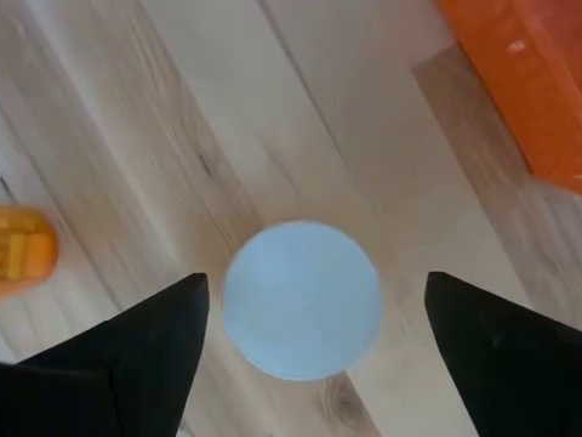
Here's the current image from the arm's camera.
1. If I drew a straight line from the point at x=338, y=265 to the upright pill bottle at x=301, y=299, how long would it be?
About 1.4 centimetres.
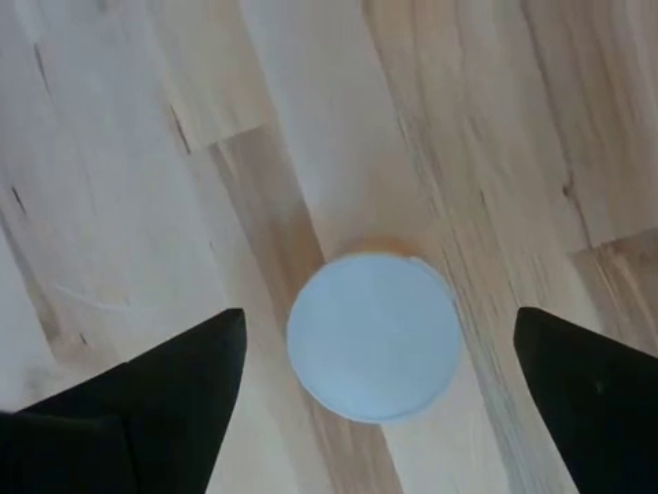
2. If I drew a straight line from the point at x=141, y=157 to the pill bottle at x=376, y=336, how long would it be?
About 12.7 centimetres.
